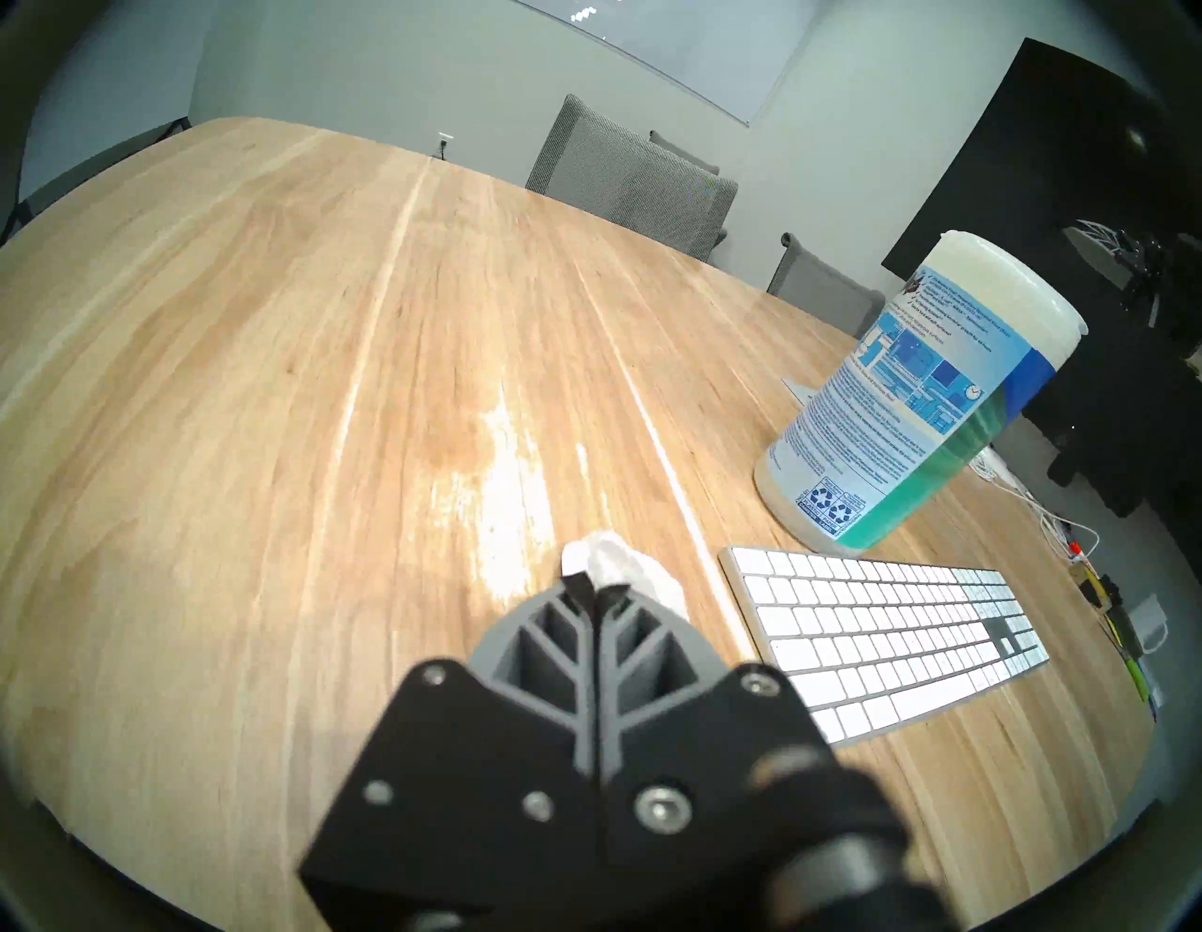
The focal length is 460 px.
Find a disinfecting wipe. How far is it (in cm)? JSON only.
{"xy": [974, 335], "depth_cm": 21.7}
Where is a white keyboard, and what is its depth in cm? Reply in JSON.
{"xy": [882, 645], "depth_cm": 26.0}
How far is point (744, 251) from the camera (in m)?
2.26
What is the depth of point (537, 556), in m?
0.21
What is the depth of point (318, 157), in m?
0.48
